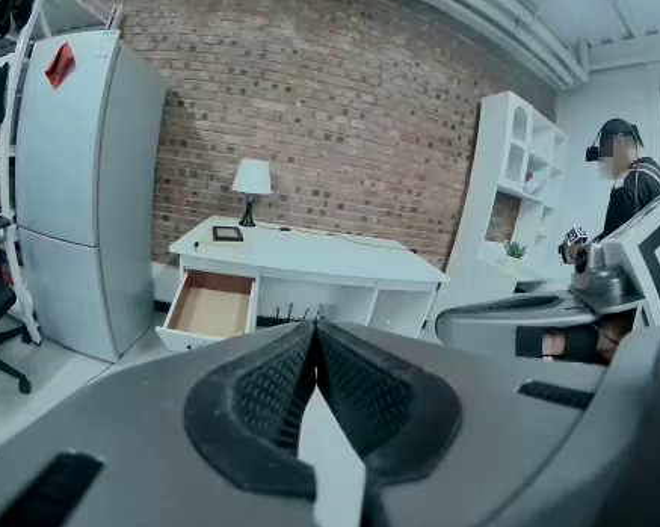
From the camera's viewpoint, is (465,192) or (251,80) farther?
(465,192)

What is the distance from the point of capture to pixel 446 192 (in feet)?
5.249

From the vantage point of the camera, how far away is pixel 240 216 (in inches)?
51.91

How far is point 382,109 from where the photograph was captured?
1.247m

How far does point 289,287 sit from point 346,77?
54.90 inches

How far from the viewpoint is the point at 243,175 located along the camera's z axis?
1.054 metres

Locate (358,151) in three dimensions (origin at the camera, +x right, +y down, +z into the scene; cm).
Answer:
(19.4, -70.0, 132.7)

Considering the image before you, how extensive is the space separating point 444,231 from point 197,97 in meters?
1.989

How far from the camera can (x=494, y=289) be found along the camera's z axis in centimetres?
138.3

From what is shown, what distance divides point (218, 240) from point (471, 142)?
1900 millimetres

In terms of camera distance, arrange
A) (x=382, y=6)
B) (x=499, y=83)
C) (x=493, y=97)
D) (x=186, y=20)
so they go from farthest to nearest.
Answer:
(x=499, y=83)
(x=493, y=97)
(x=382, y=6)
(x=186, y=20)

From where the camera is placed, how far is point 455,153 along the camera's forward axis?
1493 mm

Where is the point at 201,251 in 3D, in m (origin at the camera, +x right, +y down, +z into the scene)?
(-0.470, -0.031, 0.766)

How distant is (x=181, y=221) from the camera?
1.240 metres

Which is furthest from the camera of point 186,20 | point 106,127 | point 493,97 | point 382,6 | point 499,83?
point 499,83

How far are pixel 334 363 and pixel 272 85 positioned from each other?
1463mm

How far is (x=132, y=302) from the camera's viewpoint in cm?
104.6

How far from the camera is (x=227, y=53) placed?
2.913ft

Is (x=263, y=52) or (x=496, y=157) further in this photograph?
(x=496, y=157)

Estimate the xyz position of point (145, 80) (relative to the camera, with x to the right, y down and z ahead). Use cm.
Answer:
(-85.8, -81.3, 63.9)

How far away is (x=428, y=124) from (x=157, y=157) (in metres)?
1.814

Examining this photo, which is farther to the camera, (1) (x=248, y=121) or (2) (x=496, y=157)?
(2) (x=496, y=157)

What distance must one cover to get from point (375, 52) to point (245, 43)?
836 mm
